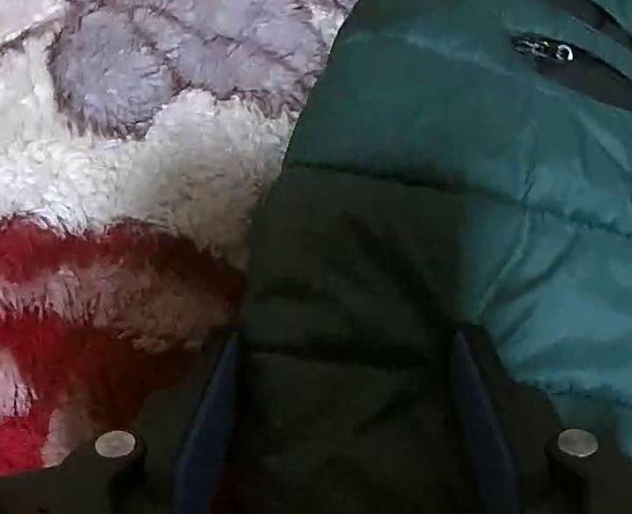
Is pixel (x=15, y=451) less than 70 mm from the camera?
no
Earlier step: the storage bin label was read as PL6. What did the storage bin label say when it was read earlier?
The storage bin label was read as PL6.
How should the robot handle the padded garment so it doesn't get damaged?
Grip a fold of the fabric gently and lift slowly, without snagging the zip or the stitching.
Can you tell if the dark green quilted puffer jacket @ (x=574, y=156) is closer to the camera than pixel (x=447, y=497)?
no
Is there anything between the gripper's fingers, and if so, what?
Part of the green quilted jacket lies between the open fingers, but it doesn't look clearly pinched.
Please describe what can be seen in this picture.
A green quilted jacket with a zipped pocket lies on a fluffy white, red and greyish-purple fabric, with two dark gripper fingers reaching in from the bottom.
